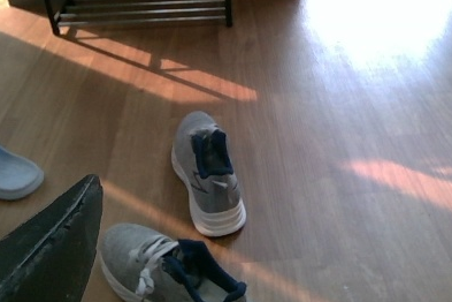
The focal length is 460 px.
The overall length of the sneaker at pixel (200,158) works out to 20 centimetres.
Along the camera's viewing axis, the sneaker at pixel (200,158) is 66 centimetres out.
